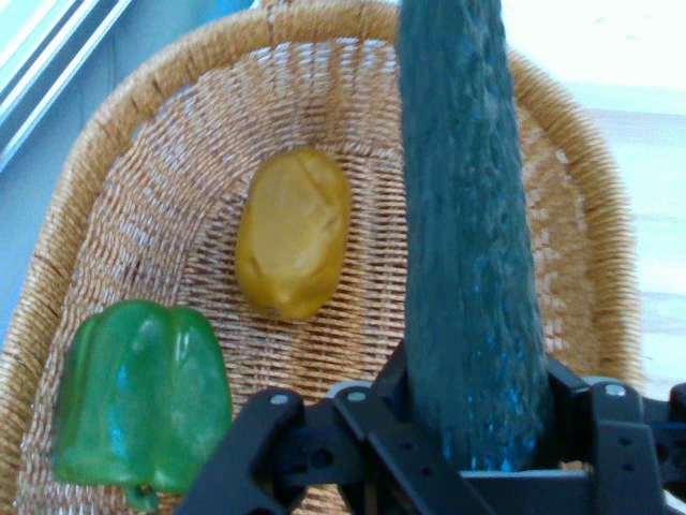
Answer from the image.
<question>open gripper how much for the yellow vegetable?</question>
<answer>The yellow vegetable: about 2.0 inches.</answer>
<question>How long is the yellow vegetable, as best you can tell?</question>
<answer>Probably 3.3 inches.</answer>
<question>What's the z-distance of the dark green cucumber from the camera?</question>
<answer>About 5.4 inches.</answer>
